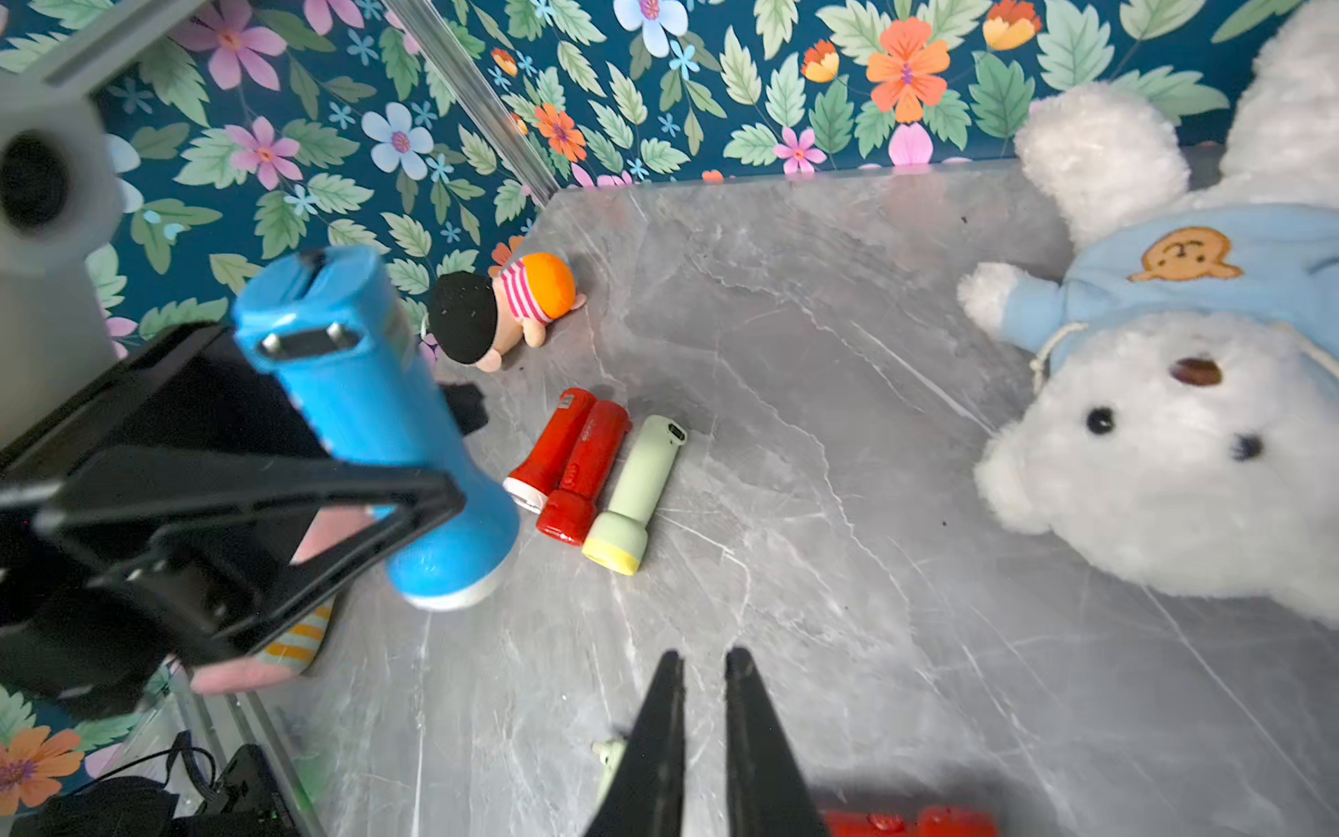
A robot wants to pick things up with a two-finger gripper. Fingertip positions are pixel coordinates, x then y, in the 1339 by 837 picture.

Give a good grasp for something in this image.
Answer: [[589, 565], [662, 546]]

